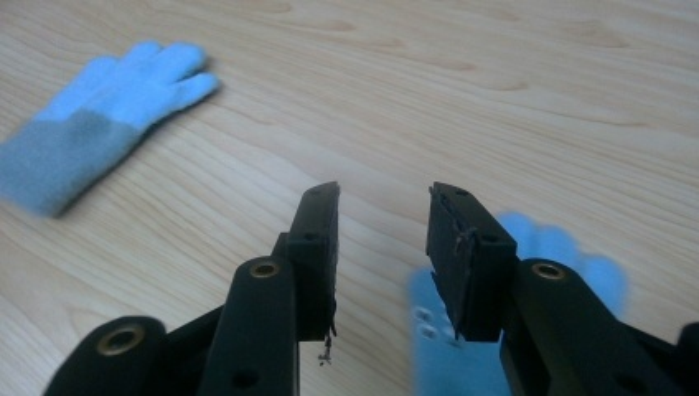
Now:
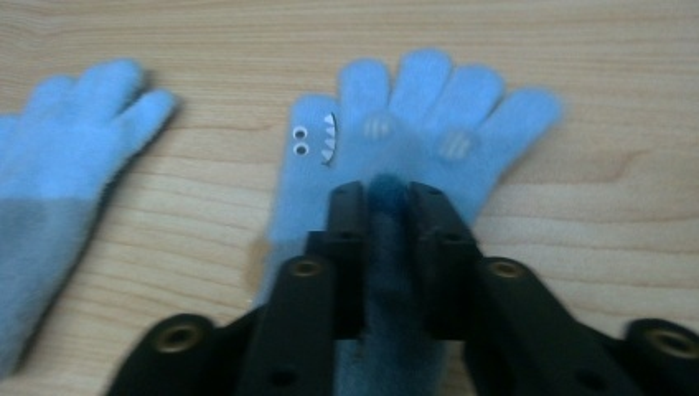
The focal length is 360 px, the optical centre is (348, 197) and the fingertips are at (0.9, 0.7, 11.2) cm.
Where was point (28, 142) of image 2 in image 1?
[117, 79]
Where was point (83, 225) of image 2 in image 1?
[128, 143]
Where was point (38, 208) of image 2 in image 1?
[107, 123]
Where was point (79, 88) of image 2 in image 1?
[161, 55]
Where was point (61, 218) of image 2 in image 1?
[117, 135]
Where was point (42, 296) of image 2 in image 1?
[89, 177]
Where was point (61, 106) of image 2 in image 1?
[146, 63]
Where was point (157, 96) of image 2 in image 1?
[206, 77]
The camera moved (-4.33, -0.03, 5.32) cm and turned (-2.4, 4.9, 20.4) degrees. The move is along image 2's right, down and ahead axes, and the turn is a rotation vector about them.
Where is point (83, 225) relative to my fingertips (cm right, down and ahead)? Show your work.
In image 1: (128, 143)
Lens distortion: small, but there's too little parallax to triangulate reliably
Depth ≈ 13.0 cm
Right of the camera = (x − centre x) × depth ÷ focal length = (83 − 348) × 13.0 ÷ 360 = -9.6 cm
Down from the camera = (y − centre y) × depth ÷ focal length = (225 − 197) × 13.0 ÷ 360 = 1.0 cm
From the fingertips = (right, down, depth) − fingertips = (-9.6, 1.0, 13.0) − (0.9, 0.7, 11.2) = (-10.5, 0.3, 1.8) cm
Between the fingers? no
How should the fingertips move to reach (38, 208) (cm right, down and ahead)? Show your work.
In image 1: (107, 123)
Lens distortion: small
With the camera's turn undone = (107, 123) rotated by (2.4, -4.9, -20.4) degrees = (44, 203)
Shift in x = 44 − 38 = 6 px, too small to triangulate
Depth ≈ 12.7 cm
Right of the camera ≈ -11.1 cm
Down from the camera ≈ 0.4 cm
From the fingertips = (right, down, depth) − fingertips = (-11.1, 0.4, 12.7) − (0.9, 0.7, 11.2) = (-12.0, -0.3, 1.5) cm
Between the fingers? no
